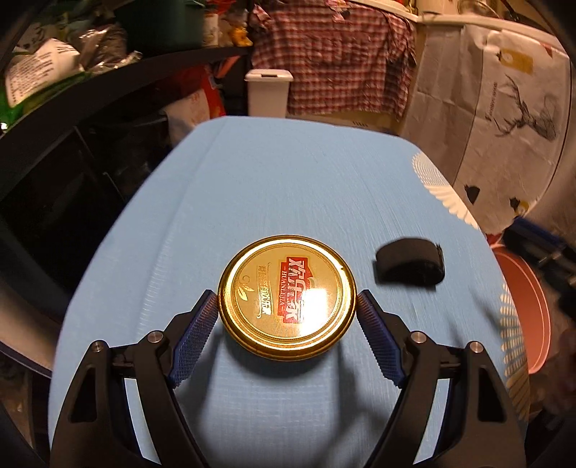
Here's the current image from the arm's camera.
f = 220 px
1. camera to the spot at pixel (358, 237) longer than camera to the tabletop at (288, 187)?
nope
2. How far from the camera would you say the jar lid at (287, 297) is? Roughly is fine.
About 11 centimeters from the camera.
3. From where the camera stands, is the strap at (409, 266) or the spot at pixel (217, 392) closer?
The spot at pixel (217, 392) is nearer the lens.
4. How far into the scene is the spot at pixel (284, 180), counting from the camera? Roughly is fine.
Around 25 centimeters.
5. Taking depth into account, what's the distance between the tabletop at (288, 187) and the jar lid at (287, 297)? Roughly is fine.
Roughly 16 centimeters.
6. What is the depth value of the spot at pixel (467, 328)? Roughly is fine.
Somewhere near 14 centimeters.
